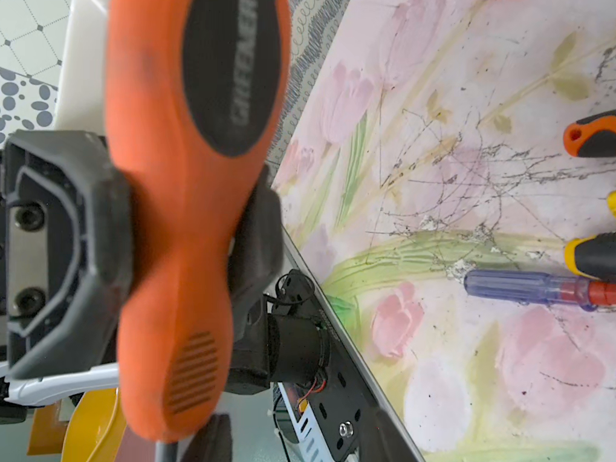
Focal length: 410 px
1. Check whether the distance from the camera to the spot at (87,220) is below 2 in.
No.
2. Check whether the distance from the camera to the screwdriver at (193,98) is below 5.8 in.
Yes.
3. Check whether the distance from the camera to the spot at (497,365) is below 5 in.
No.
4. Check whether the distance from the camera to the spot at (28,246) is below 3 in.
No.
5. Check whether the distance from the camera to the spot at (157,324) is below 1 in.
No.
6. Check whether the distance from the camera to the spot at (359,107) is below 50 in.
Yes.
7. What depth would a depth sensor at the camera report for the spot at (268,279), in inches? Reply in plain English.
That's 3.3 in.
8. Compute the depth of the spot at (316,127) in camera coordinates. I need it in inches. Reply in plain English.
I'd say 21.7 in.
